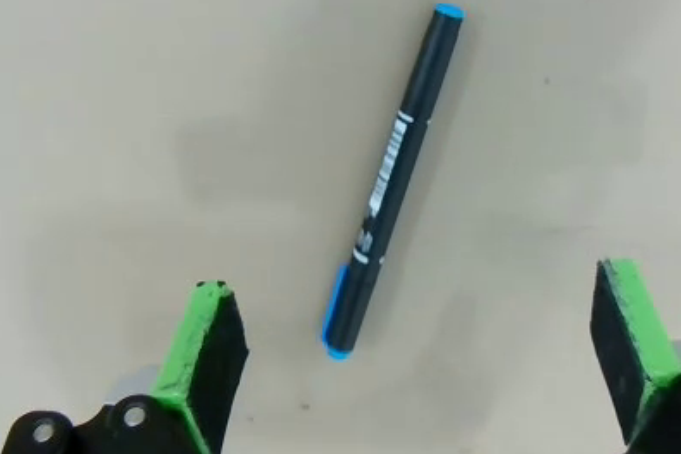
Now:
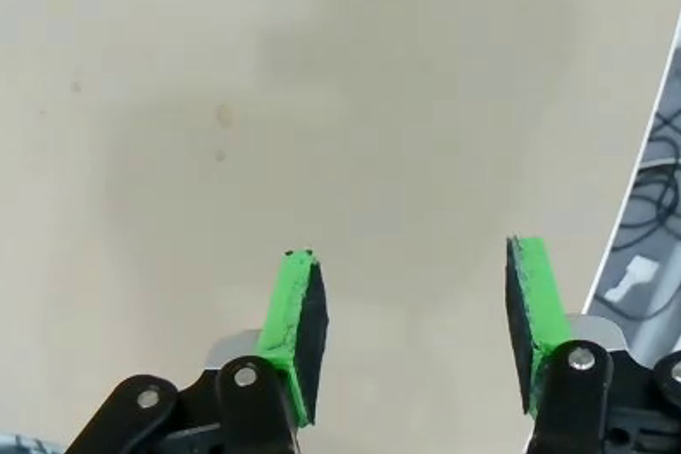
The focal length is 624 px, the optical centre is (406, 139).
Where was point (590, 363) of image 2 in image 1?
on the gripper
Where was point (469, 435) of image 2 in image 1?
out of view
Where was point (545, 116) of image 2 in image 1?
out of view
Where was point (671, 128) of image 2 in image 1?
out of view
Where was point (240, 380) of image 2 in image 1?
on the gripper
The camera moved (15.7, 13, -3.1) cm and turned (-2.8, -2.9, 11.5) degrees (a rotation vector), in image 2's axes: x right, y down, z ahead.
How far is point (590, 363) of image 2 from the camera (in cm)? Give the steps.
Same point in image 1: it moves with the camera, so can't triangulate
Depth: about 10.0 cm
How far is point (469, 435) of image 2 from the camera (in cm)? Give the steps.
Same point in image 1: out of view, so can't triangulate
Depth: about 42.2 cm
